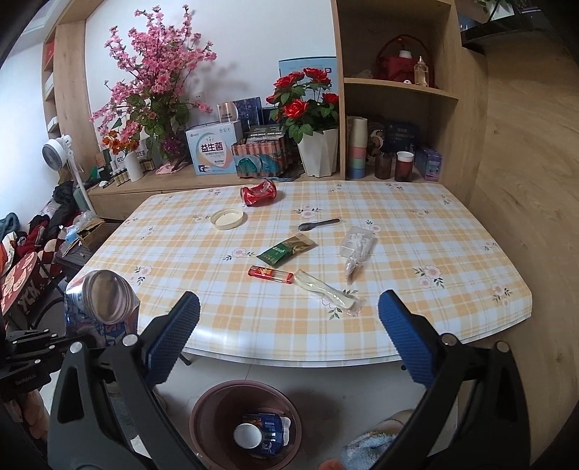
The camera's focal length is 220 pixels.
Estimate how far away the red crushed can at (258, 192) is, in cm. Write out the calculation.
Actual size: about 10.2 cm
Endpoints: (241, 198), (276, 187)
Apparent size = sqrt((276 - 241)^2 + (198 - 187)^2) = 37 px
Depth = focal length * actual size / apparent size = 220 * 10.2 / 37 = 60.6 cm
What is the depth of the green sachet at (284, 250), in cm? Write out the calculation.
Actual size: about 11.3 cm
Endpoints: (263, 261), (309, 238)
Apparent size = sqrt((309 - 263)^2 + (261 - 238)^2) = 51 px
Depth = focal length * actual size / apparent size = 220 * 11.3 / 51 = 48.7 cm
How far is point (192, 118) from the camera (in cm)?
115.4
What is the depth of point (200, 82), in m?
1.006
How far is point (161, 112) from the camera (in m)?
0.982
